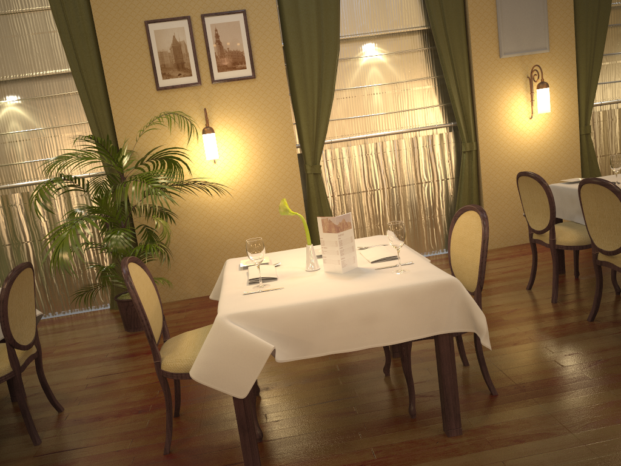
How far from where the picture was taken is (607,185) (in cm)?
302

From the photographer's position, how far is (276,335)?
2.21 m

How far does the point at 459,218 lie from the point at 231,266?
1.28m

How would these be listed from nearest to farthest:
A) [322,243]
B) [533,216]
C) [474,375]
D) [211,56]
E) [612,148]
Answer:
[322,243] < [474,375] < [533,216] < [211,56] < [612,148]

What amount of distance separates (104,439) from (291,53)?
12.2 ft

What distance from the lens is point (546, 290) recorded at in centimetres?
416

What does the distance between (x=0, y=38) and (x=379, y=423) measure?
4707mm

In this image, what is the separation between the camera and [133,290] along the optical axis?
2.46 m

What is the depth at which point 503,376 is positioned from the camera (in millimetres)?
2917

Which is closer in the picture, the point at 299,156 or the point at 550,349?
the point at 550,349

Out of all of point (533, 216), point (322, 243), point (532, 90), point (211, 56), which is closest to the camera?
point (322, 243)

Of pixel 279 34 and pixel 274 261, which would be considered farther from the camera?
pixel 279 34

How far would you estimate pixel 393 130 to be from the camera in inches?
218

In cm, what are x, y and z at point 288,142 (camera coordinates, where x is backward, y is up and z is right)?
(-520, 88, -21)

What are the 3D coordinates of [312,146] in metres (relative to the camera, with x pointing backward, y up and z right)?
(-5.26, 0.84, 0.01)

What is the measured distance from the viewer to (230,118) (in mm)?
5100

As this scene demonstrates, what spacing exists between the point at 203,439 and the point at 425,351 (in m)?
1.46

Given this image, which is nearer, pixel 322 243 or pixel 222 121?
pixel 322 243

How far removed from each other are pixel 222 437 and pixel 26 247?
3566mm

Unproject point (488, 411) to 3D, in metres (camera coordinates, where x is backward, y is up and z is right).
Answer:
(-2.60, -0.86, 0.86)

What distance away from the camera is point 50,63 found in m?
4.96

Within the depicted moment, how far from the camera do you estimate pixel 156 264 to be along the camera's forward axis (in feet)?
17.2

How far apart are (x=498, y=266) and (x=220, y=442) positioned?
10.8ft
